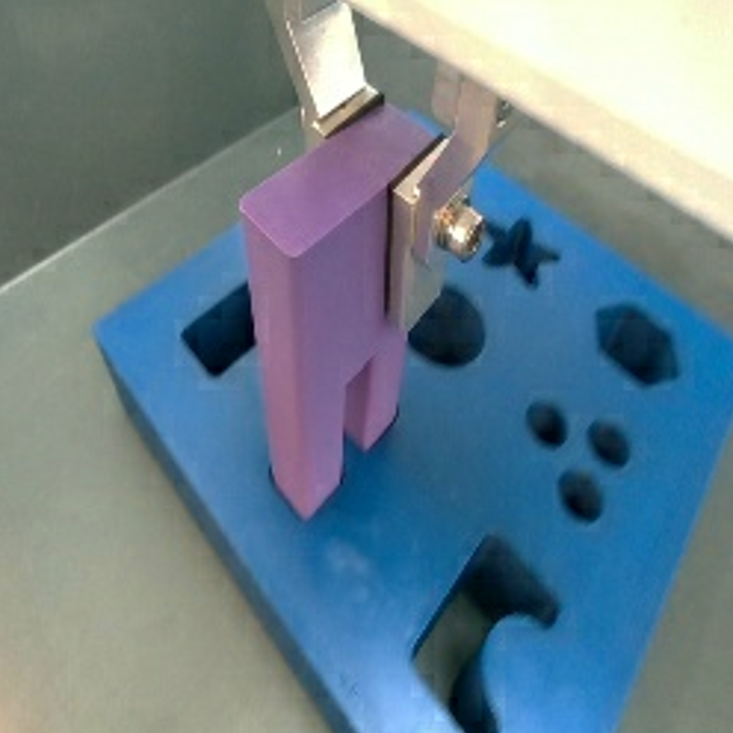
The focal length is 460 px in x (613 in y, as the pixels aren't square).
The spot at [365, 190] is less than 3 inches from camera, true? no
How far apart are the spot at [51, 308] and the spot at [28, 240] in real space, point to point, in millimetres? 41
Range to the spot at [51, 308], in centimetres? 27.4
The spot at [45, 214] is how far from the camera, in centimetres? 28.7
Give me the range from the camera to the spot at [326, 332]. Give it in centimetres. 12.8
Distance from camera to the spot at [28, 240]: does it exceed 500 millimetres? no
